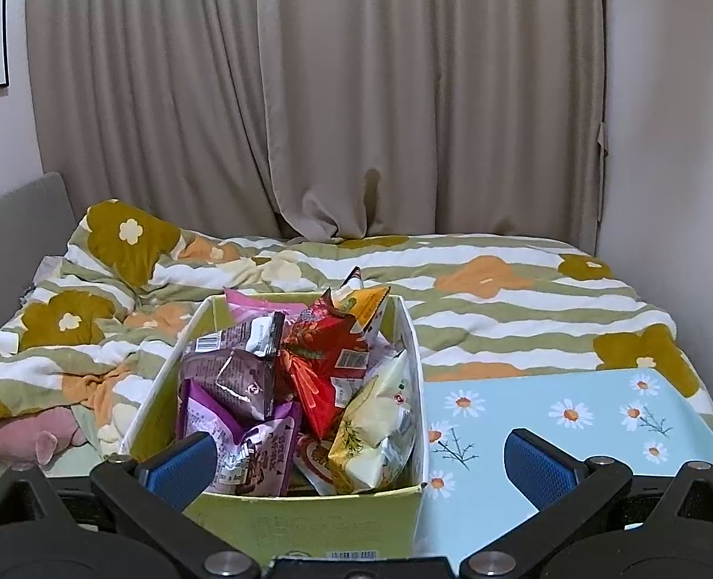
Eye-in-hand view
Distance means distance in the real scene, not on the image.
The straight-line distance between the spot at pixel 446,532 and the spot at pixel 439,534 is 8 millimetres.
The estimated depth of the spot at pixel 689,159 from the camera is 1004 millimetres.
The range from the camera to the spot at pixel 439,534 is 374 millimetres.
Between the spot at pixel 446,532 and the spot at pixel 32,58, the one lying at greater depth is the spot at pixel 32,58.
